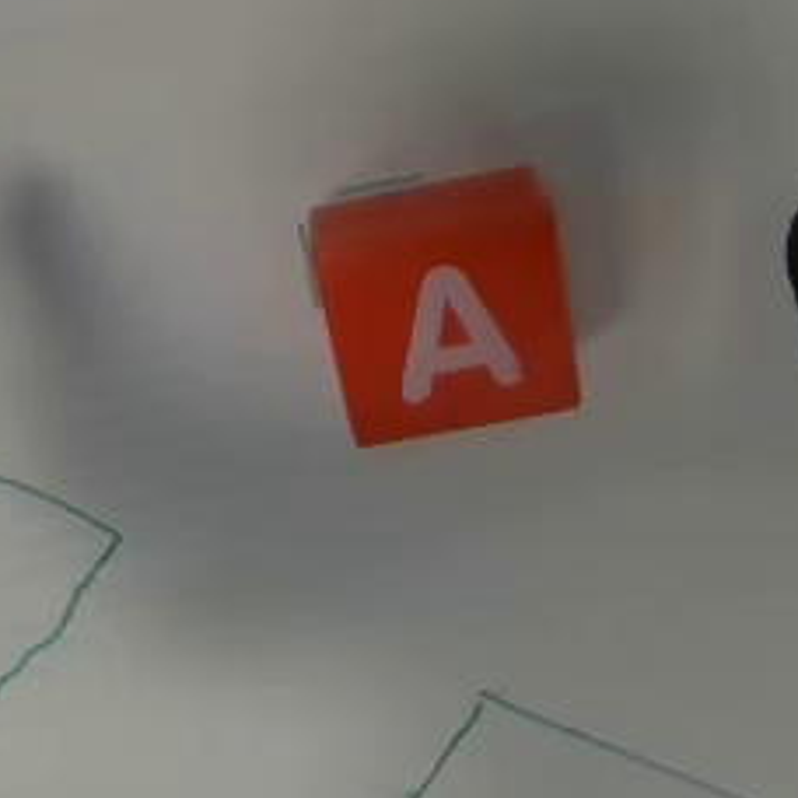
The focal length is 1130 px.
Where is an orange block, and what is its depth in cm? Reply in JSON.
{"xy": [435, 253], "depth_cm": 13.6}
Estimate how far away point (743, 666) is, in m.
0.18
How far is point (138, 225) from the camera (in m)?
0.15
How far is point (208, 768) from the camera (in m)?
0.19
